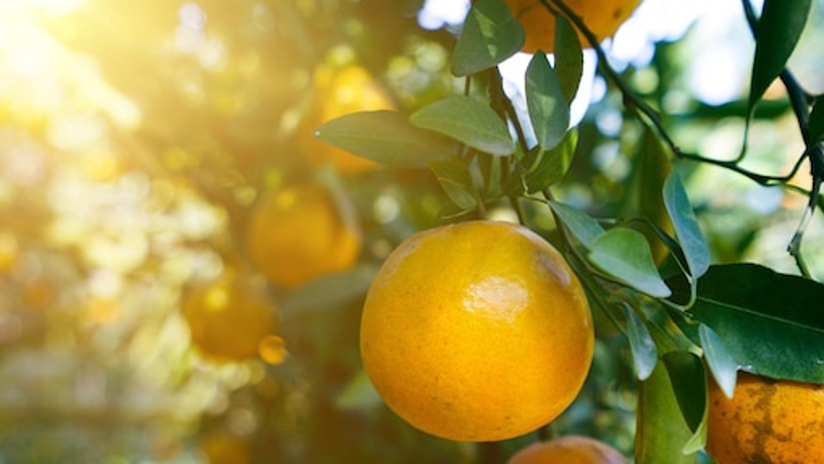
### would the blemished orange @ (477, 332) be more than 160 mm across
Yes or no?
No

